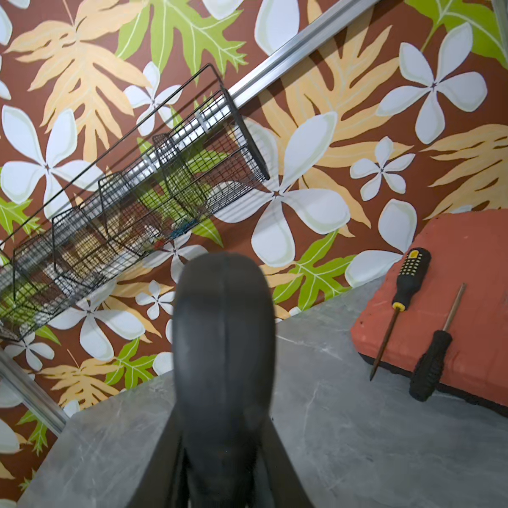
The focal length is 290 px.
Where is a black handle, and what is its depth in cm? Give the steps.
Pixel: (427, 373)
Edge pixels: (415, 398), (448, 332)
Apparent span = sqrt((448 - 415)^2 + (398 - 332)^2) = 74 px
True span ≈ 7.5 cm
Depth = focal length * true span / apparent span = 290 * 7.5 / 74 = 29.4 cm
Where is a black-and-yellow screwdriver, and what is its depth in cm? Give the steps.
Pixel: (416, 263)
Edge pixels: (370, 379), (422, 248)
Apparent span = sqrt((422 - 370)^2 + (379 - 248)^2) = 141 px
True span ≈ 18.1 cm
Depth = focal length * true span / apparent span = 290 * 18.1 / 141 = 37.2 cm
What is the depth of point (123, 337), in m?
0.706
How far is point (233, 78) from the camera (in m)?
0.459
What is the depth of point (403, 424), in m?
0.316
